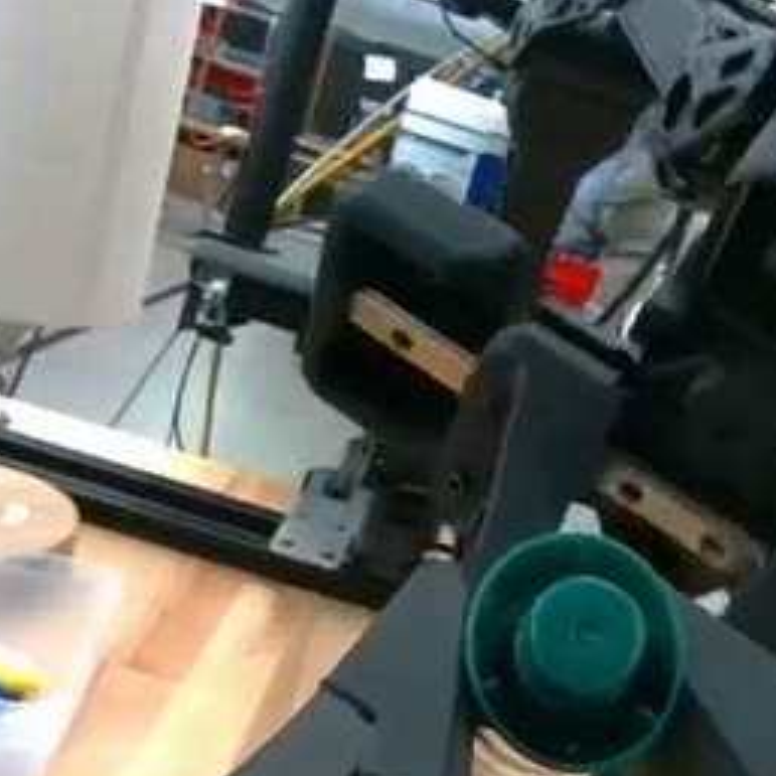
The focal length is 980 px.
Q1. Jaw opening for the teal-capped marker at (575, 647)?
(A) 3 centimetres (B) 2 centimetres
A1. (B) 2 centimetres

Q2. How much distance separates the camera from the teal-capped marker at (575, 647)?
(A) 8 centimetres (B) 4 centimetres
A2. (A) 8 centimetres

